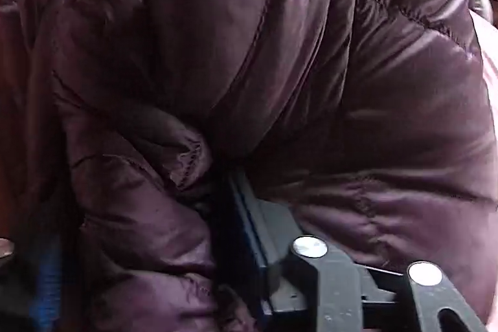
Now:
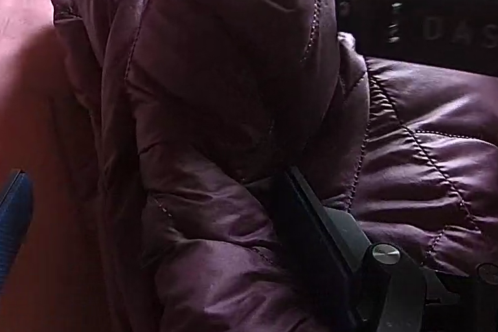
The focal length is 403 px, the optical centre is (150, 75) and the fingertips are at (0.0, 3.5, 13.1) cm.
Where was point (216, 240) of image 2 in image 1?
[145, 269]
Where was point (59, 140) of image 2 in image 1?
out of view
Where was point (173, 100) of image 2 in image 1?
[101, 115]
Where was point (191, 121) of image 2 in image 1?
[121, 135]
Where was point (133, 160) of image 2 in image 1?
[61, 175]
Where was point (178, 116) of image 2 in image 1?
[108, 129]
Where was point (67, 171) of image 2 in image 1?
[5, 169]
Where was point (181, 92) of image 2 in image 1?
[107, 108]
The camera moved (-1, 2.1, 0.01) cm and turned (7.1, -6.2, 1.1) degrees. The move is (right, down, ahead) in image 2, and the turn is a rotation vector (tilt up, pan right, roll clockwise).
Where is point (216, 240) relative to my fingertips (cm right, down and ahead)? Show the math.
Same point in image 1: (145, 269)
Lens distortion: large, but it mostly cancels out here
Corrected for the turn = (145, 269) rotated by (-7.1, 6.2, -1.1) degrees = (195, 336)
Shift in y = 336 - 240 = 96 px
Pixels from centre = 336 - 75 = 261 px
Depth = (focal length * move down - pixels from centre * move ahead) / shift = (403 * 2.1 - 261 * 0.01) / 96 = (846.3 - 2.61) / 96 = 843.69 / 96 = 8.8 cm
Right of the camera: about 1.5 cm
Down from the camera: about 3.9 cm
From the fingertips = (right, down, depth) - fingertips = (1.5, 3.9, 8.8) - (0.0, 3.5, 13.1) = (1.5, 0.4, -4.3) cm
Between the fingers? maybe
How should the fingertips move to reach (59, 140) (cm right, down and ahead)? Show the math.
Same point in image 1: out of view, so can't triangulate
Depth by eye: about 17.2 cm
Right of the camera: about -4.0 cm
Down from the camera: about 2.9 cm
From the fingertips = (right, down, depth) - fingertips = (-4.0, 2.9, 17.2) - (0.0, 3.5, 13.1) = (-4.0, -0.6, 4.1) cm
Between the fingers? no
